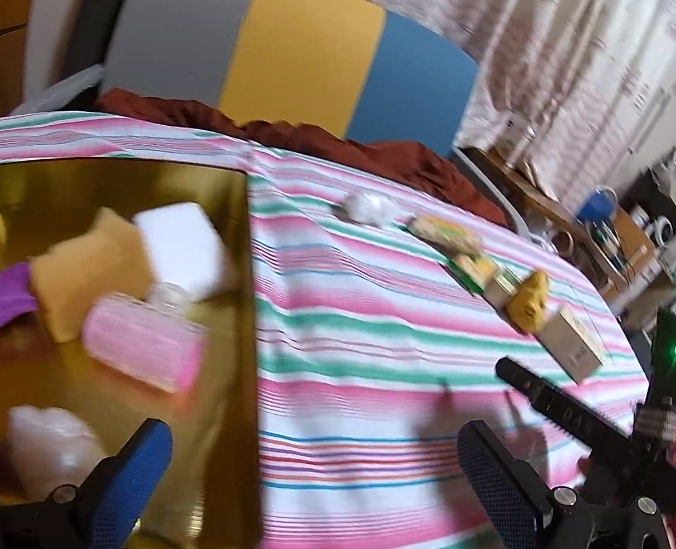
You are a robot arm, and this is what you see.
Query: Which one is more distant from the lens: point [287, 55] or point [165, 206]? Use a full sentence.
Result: Depth comparison of point [287, 55] and point [165, 206]: the farther is point [287, 55].
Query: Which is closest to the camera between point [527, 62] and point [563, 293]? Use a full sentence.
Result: Of point [527, 62] and point [563, 293], the shallower in depth is point [563, 293].
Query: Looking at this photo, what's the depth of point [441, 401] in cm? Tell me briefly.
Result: The image puts point [441, 401] at a depth of 24.5 centimetres.
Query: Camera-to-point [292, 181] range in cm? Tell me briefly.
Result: The depth of point [292, 181] is 41.5 centimetres.
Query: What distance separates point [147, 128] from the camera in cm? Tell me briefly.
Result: From the lens, point [147, 128] is about 38.4 centimetres away.
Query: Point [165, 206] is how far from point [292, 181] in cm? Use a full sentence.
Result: Measured in 3D, the distance from point [292, 181] to point [165, 206] is 17.6 centimetres.
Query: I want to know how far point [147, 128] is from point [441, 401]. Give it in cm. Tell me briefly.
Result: The estimated distance from point [441, 401] to point [147, 128] is 47.3 centimetres.
